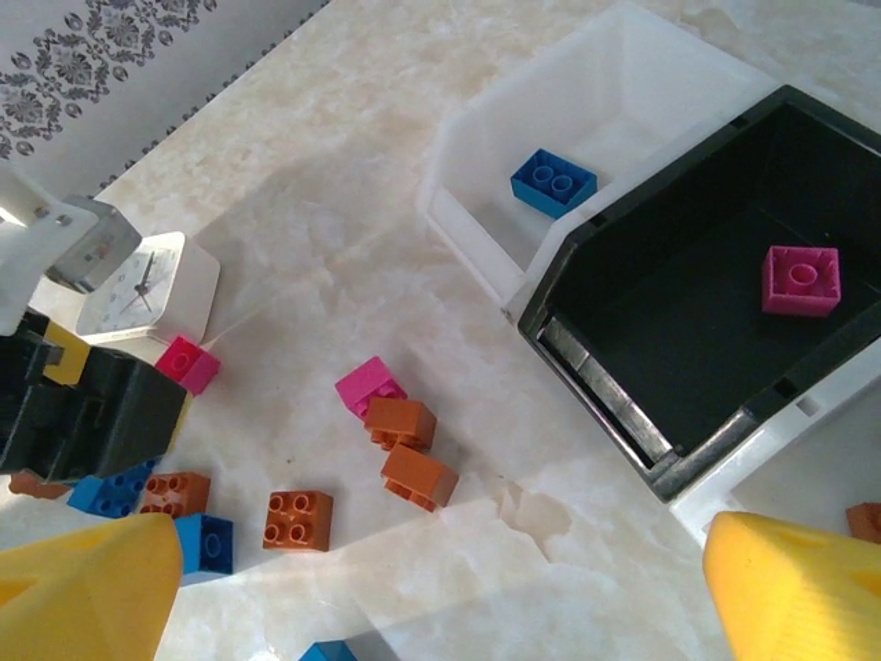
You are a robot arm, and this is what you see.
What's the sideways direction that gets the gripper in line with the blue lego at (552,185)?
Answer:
right
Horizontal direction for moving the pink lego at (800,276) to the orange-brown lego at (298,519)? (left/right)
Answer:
left
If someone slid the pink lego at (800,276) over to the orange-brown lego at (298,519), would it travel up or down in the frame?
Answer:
down
